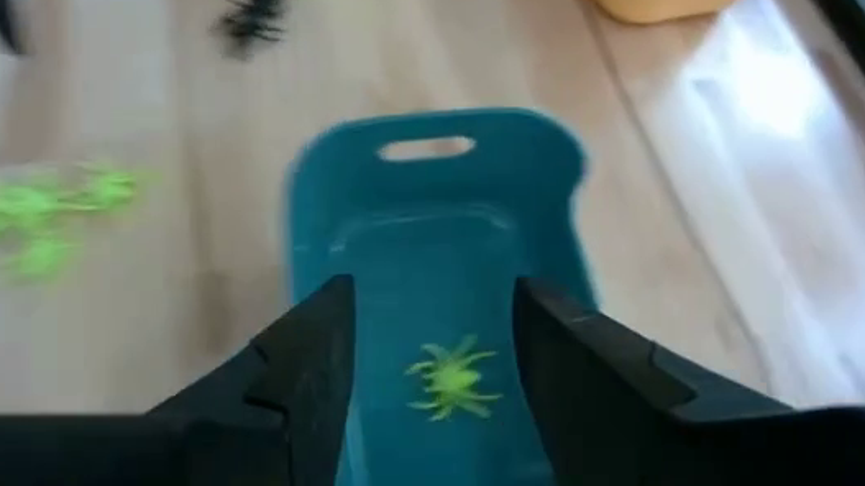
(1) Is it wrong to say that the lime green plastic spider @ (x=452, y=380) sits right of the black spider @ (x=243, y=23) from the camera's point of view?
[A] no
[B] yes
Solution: A
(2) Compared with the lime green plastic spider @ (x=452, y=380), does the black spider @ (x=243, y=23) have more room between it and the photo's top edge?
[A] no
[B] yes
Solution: A
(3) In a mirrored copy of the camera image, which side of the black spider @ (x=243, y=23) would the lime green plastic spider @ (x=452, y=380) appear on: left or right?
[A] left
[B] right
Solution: A
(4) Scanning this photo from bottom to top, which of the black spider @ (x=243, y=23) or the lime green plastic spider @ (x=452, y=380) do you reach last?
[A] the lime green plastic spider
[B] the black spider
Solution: B
